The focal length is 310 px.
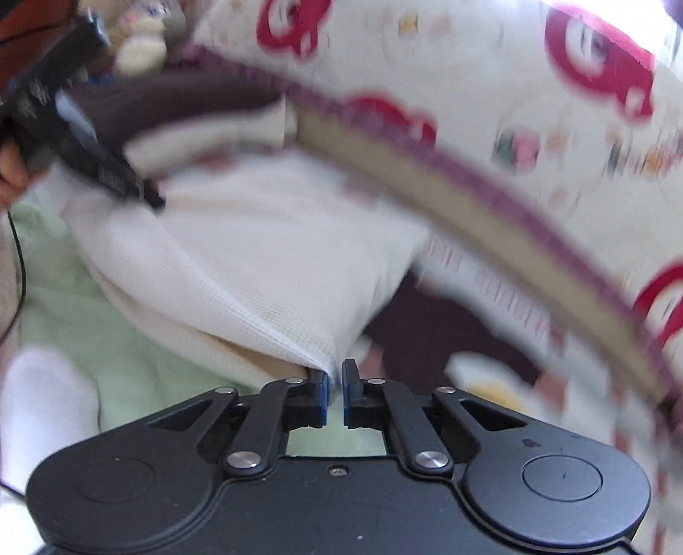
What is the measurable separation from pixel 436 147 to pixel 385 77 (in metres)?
0.159

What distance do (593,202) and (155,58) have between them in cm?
86.3

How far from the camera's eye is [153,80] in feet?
1.041

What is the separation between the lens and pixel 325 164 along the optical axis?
1.872 feet

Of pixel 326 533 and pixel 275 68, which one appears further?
pixel 275 68

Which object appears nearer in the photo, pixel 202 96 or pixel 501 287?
pixel 202 96

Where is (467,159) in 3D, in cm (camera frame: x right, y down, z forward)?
(21.7, -22.3, 47.0)

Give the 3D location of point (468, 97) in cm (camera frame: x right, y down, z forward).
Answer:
(21.3, -31.9, 41.3)

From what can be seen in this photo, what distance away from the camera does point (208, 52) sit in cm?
52.3

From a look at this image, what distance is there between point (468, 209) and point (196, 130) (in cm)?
46.6

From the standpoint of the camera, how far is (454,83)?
16.29 inches

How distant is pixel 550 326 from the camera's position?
46.1 cm

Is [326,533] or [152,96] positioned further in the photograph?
[152,96]

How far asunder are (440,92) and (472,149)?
112 mm

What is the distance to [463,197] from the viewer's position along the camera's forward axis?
0.507 metres

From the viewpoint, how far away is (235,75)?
0.407 m

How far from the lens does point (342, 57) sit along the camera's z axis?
0.484 metres

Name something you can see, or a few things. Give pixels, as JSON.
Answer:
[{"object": "white sock", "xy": [43, 410]}]
